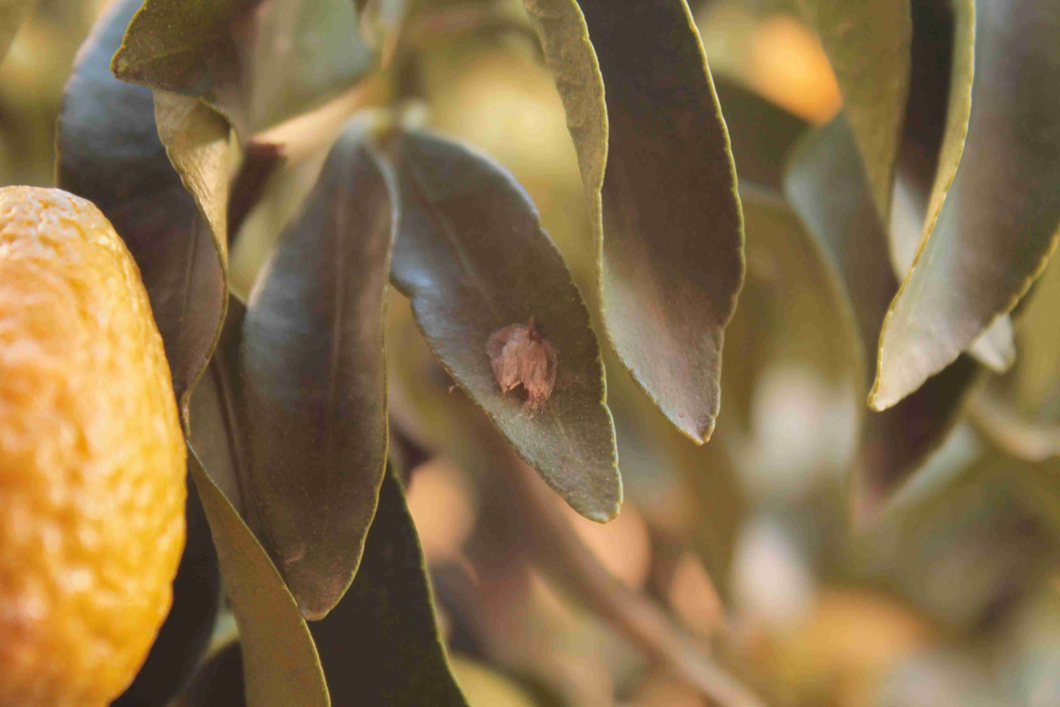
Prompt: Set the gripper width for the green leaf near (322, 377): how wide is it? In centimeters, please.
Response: My estimate is 1.9 cm.

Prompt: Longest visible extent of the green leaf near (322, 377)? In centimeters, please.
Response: Roughly 6.4 cm at its longest.

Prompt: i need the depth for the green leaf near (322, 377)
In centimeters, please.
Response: Close to 18.3 cm.

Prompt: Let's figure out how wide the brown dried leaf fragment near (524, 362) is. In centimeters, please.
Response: Probably around 0.8 cm.

